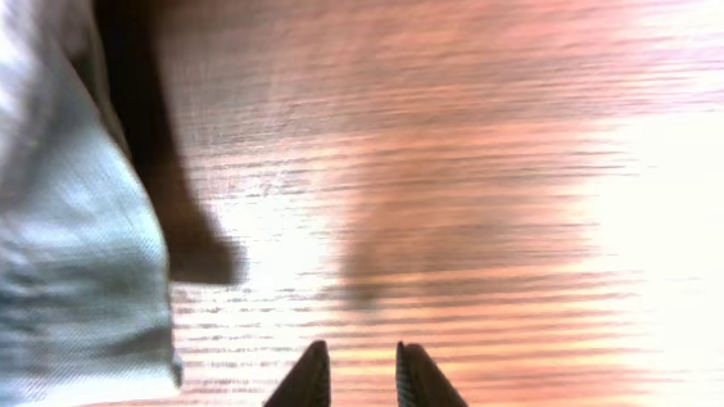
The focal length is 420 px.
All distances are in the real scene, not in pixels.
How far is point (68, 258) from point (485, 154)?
10.1 centimetres

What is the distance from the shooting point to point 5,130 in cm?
8.8

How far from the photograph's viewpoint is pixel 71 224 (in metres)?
0.10

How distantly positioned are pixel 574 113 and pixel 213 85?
7.1 cm

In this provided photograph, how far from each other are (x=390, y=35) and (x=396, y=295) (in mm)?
62

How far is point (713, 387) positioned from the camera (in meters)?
0.11

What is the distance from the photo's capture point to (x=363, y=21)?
7.5 centimetres

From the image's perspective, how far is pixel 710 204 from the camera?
84 mm

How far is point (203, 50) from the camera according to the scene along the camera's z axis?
81mm

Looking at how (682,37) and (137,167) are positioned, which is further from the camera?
(137,167)

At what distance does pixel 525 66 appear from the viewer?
75 mm

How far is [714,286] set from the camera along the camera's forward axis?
9.3 cm

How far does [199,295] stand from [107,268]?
2.3 centimetres

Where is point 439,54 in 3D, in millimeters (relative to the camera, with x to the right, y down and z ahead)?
(14, -27, 76)

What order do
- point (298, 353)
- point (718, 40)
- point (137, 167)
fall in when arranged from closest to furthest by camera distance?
point (718, 40), point (137, 167), point (298, 353)

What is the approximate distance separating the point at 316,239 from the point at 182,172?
34 mm

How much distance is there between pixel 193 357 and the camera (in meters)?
0.13

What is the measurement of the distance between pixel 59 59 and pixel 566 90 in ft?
0.32

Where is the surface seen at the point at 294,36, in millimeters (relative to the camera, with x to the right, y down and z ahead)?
(-12, -31, 78)

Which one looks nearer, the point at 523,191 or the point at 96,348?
the point at 523,191

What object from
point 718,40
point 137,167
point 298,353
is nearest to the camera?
point 718,40

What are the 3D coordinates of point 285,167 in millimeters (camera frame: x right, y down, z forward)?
(-16, -8, 91)

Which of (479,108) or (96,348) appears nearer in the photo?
(479,108)
